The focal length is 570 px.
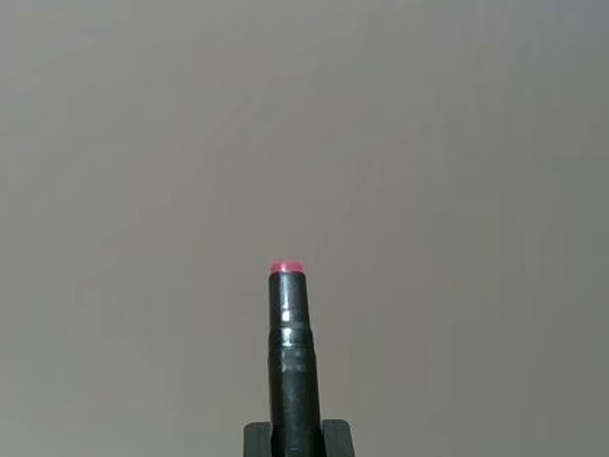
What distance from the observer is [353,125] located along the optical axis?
270mm

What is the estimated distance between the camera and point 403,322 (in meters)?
0.265

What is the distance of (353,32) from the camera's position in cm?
26.8

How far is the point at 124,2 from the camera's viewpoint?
1.015 feet

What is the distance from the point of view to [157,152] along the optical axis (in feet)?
1.004

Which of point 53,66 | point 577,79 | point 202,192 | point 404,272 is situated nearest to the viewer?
point 577,79

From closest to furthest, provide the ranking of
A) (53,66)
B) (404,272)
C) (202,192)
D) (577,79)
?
(577,79) → (404,272) → (202,192) → (53,66)

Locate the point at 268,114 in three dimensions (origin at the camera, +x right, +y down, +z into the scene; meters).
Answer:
(-0.018, -0.056, 0.284)

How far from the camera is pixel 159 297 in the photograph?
0.310m

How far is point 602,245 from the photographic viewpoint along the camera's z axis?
0.236 m

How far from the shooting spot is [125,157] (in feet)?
1.026

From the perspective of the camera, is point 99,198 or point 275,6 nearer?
point 275,6

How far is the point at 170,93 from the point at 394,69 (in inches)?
4.60

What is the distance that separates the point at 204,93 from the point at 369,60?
8.6 cm

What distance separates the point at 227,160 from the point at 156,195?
0.152 feet

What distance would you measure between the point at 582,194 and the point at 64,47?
27.7 cm

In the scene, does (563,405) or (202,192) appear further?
(202,192)

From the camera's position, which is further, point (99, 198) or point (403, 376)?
point (99, 198)

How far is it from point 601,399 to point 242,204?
18.4cm

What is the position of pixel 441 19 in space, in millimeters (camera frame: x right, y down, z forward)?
(59, -90, 255)

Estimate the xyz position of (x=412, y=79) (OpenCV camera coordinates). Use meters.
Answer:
(0.047, -0.066, 0.260)

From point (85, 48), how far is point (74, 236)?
0.105 meters

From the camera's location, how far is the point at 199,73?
0.296 metres
